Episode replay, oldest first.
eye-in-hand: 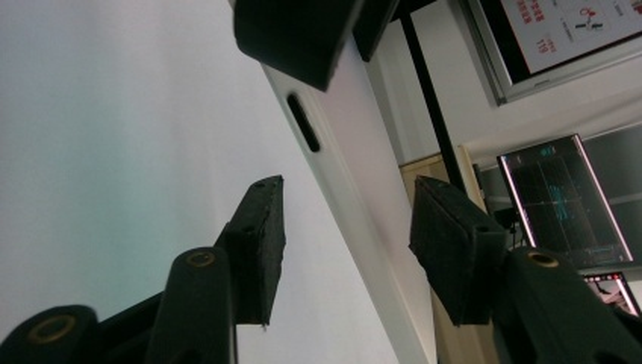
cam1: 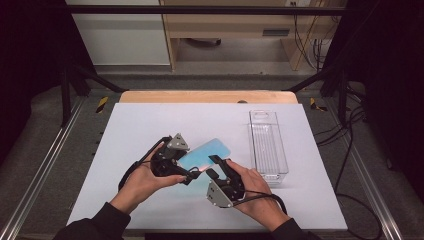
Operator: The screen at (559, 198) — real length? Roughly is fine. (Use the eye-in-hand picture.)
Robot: approximately 0.6 metres
